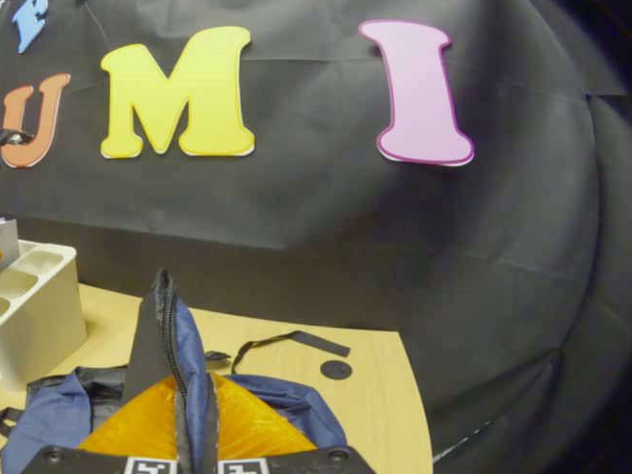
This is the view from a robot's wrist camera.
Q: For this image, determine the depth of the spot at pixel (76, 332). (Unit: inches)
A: around 15.1 inches
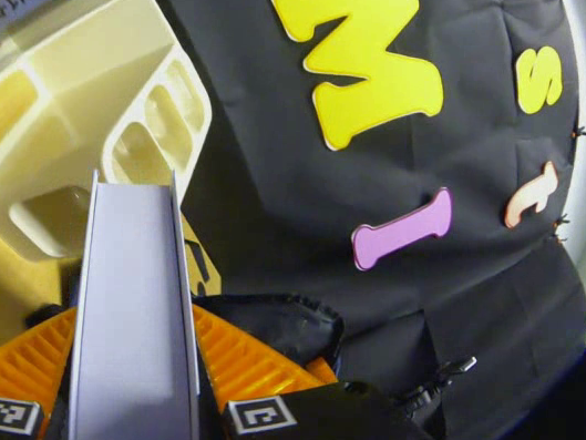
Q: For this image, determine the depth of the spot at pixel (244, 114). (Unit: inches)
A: around 23.4 inches
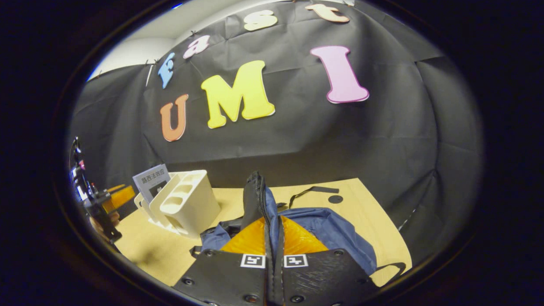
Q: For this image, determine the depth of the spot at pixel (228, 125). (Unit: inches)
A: around 24.8 inches
